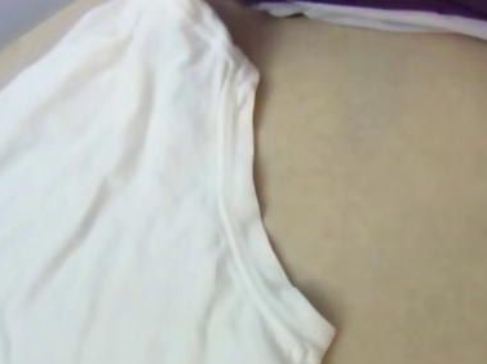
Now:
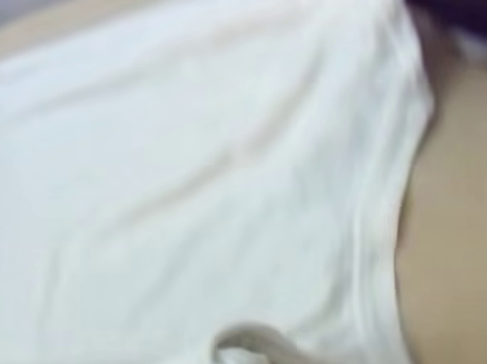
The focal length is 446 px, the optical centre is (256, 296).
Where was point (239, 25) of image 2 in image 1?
[82, 70]
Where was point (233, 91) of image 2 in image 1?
[92, 131]
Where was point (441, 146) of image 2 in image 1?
[276, 107]
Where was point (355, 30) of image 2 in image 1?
[178, 34]
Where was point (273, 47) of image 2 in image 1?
[114, 78]
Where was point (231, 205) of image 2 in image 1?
[119, 229]
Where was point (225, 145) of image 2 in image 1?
[100, 180]
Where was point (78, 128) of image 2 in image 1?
out of view
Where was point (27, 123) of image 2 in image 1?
out of view
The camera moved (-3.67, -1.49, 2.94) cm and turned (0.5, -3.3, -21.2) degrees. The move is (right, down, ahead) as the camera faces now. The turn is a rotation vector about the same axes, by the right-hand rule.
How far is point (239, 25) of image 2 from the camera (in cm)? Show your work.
Match in image 1: (82, 70)
Lens distortion: too large to triangulate
Estimated depth ≈ 30.0 cm
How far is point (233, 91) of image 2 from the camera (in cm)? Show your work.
Match in image 1: (92, 131)
Lens distortion: too large to triangulate
Estimated depth ≈ 27.7 cm
